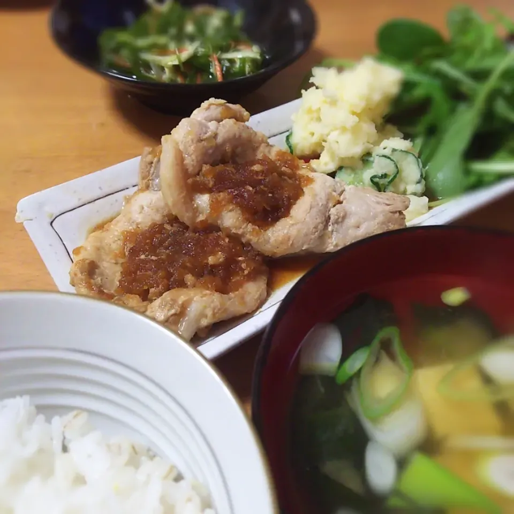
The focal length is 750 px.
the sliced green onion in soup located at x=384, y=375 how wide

1.5 centimetres.

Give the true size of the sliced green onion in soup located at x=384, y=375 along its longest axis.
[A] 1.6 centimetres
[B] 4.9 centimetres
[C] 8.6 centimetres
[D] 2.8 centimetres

D

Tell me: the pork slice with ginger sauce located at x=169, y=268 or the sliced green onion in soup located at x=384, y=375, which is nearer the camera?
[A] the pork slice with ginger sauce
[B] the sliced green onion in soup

B

